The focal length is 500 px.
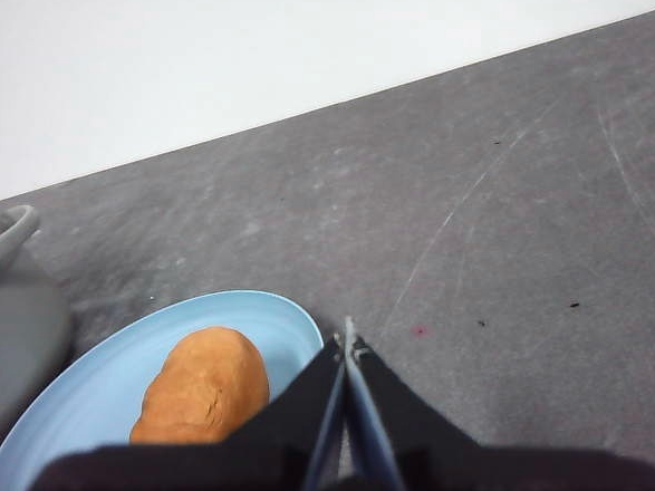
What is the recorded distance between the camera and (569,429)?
227 millimetres

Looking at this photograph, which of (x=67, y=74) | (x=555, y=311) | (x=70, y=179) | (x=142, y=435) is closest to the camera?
(x=142, y=435)

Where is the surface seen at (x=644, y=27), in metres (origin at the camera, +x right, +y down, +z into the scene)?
(0.400, -0.276, 0.624)

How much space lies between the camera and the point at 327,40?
727 millimetres

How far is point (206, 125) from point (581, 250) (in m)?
0.635

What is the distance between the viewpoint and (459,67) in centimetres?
73.0

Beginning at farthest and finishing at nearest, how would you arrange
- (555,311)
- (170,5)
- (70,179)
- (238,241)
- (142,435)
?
(70,179), (170,5), (238,241), (555,311), (142,435)

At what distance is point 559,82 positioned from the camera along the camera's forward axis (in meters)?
0.564

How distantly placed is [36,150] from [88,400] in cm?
66.4

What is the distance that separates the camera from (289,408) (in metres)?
0.089

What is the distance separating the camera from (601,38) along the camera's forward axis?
640 millimetres

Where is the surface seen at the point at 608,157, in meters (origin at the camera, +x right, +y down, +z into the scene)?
(0.227, -0.071, 0.401)

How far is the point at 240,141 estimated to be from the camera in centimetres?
76.0

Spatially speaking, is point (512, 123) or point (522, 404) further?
point (512, 123)

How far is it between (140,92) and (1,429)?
59.4 cm

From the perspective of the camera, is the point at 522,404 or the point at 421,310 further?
the point at 421,310

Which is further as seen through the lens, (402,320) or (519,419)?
(402,320)

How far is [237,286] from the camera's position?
421 mm

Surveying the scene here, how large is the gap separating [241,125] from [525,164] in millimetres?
496

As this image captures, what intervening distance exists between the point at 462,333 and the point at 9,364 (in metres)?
0.282

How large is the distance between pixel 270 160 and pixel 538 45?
0.410m

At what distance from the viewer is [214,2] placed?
0.714 meters

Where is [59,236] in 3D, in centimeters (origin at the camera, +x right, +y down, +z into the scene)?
(-33.8, -1.2, 65.4)
